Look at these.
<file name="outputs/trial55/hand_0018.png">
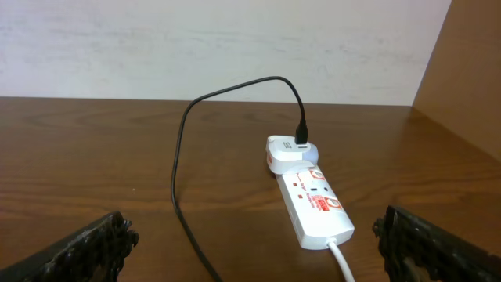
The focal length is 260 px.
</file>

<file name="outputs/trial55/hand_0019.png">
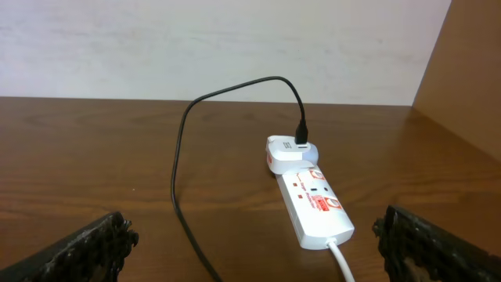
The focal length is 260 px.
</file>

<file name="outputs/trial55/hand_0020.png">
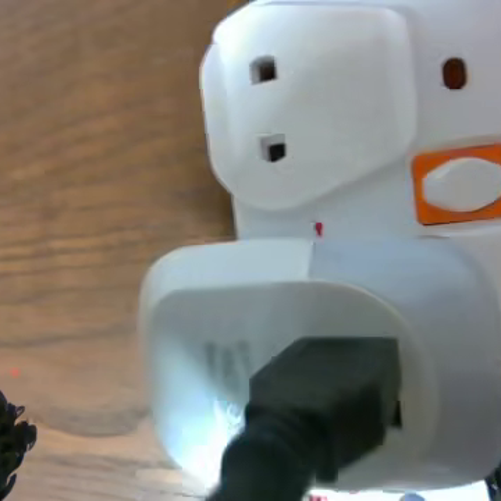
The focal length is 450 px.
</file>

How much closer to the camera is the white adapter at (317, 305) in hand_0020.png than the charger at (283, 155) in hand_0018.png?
0.27m
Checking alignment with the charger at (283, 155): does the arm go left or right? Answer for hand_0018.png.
right
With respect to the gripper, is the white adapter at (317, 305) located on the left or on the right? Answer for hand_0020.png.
right
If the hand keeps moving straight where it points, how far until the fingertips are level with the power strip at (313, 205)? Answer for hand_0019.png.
0.17m
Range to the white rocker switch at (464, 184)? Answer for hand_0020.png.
0.09m
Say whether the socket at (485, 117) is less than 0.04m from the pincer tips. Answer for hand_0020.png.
no
